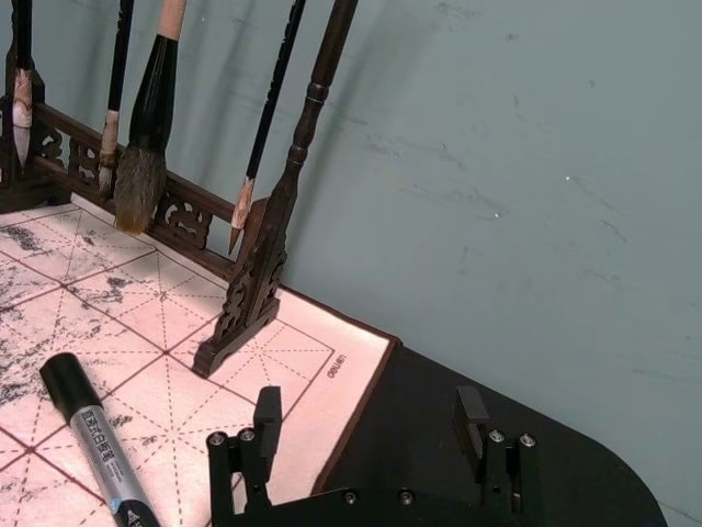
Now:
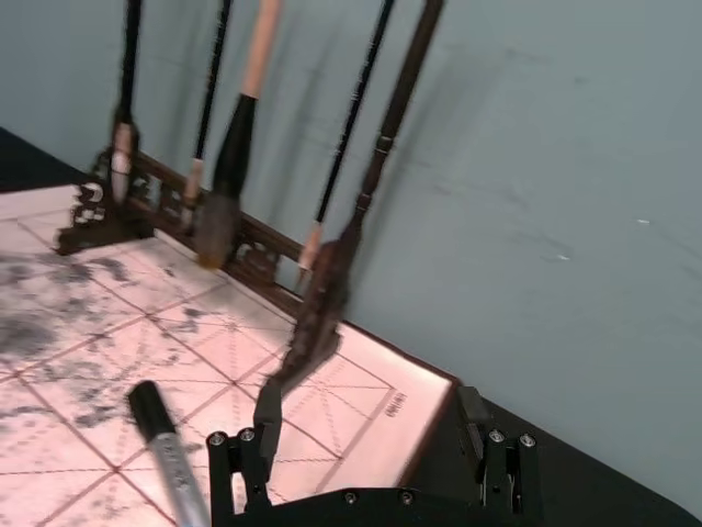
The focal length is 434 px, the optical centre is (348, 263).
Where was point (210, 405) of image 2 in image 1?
[139, 376]
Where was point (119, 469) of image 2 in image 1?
[34, 449]
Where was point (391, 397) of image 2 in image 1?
[332, 359]
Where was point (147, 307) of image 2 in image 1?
[63, 277]
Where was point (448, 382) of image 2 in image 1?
[388, 342]
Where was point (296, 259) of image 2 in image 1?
[228, 220]
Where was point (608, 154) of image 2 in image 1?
[536, 112]
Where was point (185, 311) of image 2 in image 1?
[108, 280]
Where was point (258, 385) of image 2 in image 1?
[191, 353]
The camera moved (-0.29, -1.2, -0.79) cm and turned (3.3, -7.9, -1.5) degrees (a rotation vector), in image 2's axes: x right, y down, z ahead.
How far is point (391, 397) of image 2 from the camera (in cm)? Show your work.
Match in image 1: (332, 359)
Lens distortion: small
Corrected for the turn = (332, 359) rotated by (-3.3, 7.9, 1.5) degrees = (389, 386)
Shift in y = 386 − 397 = -11 px
Pixels from centre = 386 − 263 = 123 px
Depth = (focal length × move down − pixels from centre × move ahead) / shift = (434 × (-1.2) − 123 × (-0.79)) / (-11) = (-520.8 − (-97.17)) / (-11) = -423.63 / (-11) = 38.5 cm
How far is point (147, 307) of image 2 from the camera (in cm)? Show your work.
Match in image 1: (63, 277)
Lens distortion: small
Corrected for the turn = (63, 277) rotated by (-3.3, 7.9, 1.5) degrees = (141, 294)
Shift in y = 294 − 307 = -13 px
Pixels from centre = 294 − 263 = 31 px
Depth = (focal length × move down − pixels from centre × move ahead) / shift = (434 × (-1.2) − 31 × (-0.79)) / (-13) = (-520.8 − (-24.49)) / (-13) = -496.31 / (-13) = 38.2 cm
